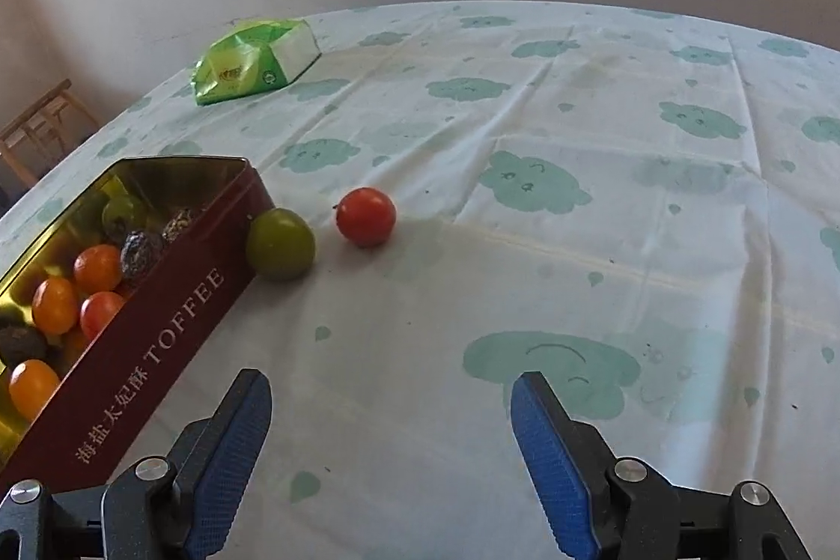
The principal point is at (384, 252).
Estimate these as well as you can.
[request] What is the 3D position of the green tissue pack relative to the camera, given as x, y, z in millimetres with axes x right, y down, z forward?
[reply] (-139, -210, 442)
